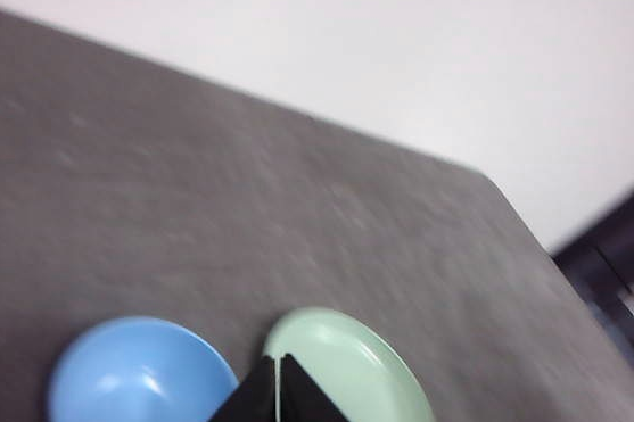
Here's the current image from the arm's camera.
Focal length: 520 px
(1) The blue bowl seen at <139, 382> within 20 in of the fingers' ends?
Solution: Yep.
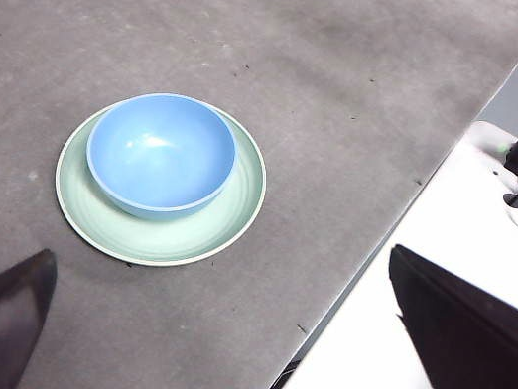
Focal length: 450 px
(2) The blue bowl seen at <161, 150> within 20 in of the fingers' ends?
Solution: Yep.
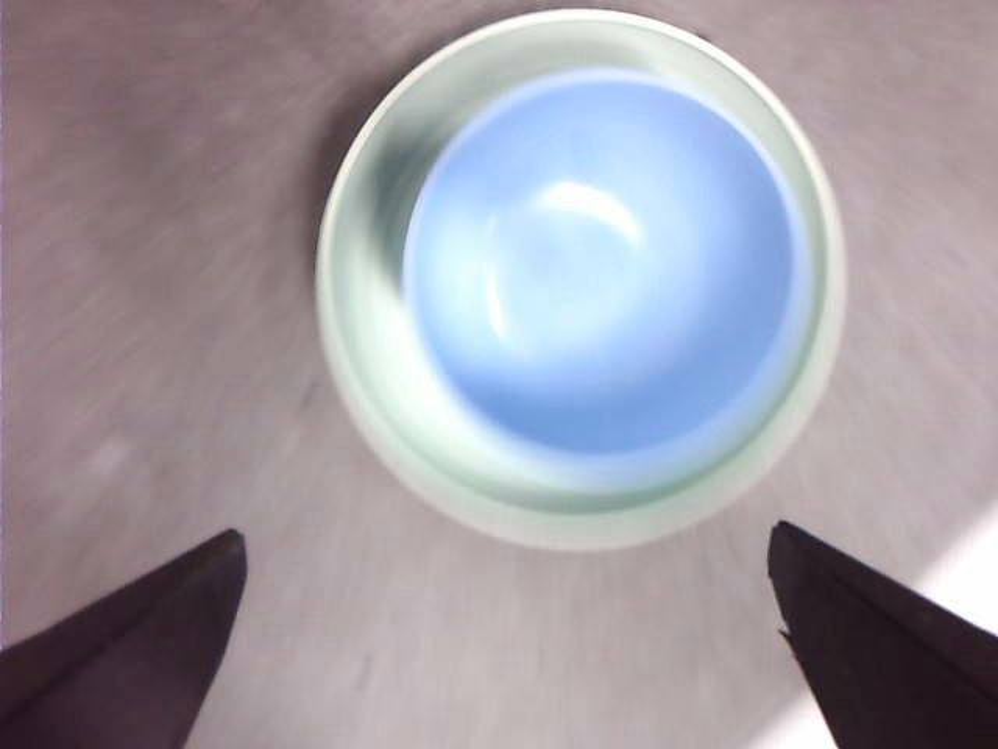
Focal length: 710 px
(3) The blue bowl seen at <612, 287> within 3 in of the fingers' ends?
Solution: Nope.
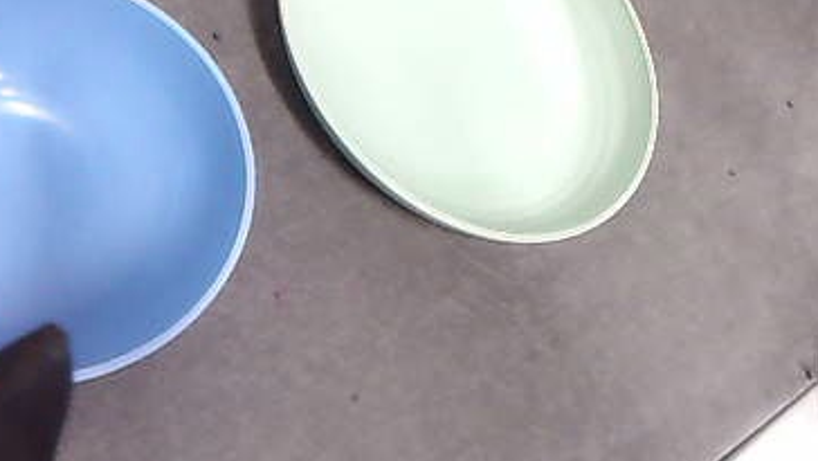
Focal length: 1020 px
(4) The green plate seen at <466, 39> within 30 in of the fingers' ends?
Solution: Yep.
